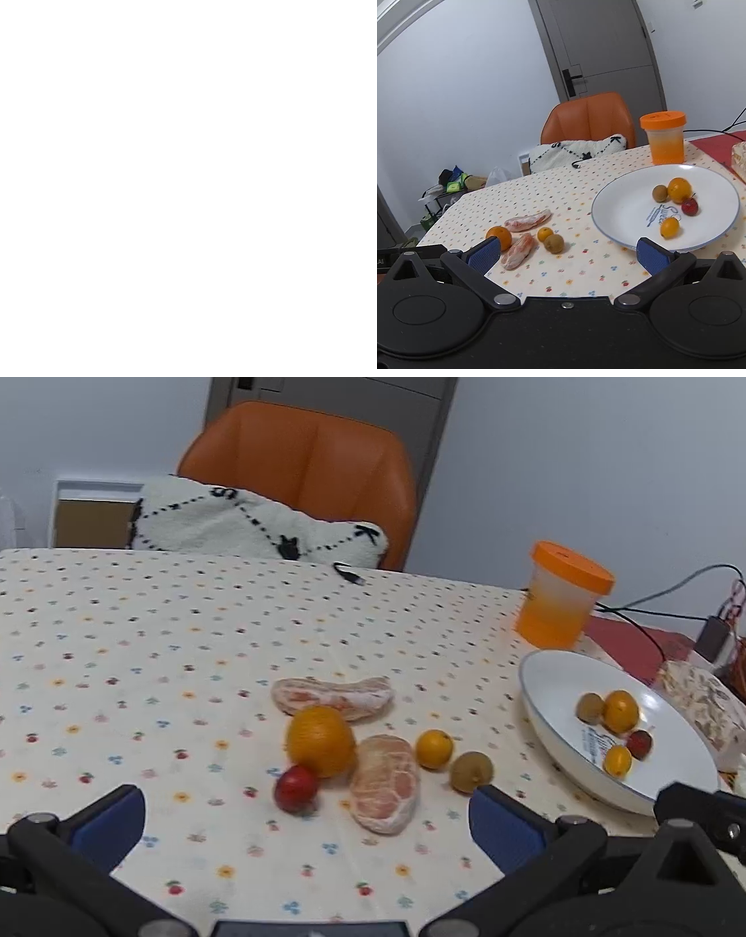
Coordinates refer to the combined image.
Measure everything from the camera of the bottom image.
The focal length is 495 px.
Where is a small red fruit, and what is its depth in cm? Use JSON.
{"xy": [295, 787], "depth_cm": 24.3}
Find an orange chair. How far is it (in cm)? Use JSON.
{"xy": [315, 466], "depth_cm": 94.6}
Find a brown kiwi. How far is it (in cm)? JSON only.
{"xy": [472, 770], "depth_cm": 28.0}
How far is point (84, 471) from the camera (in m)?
1.45
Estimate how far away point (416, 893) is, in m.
0.22
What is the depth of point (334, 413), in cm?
156.1
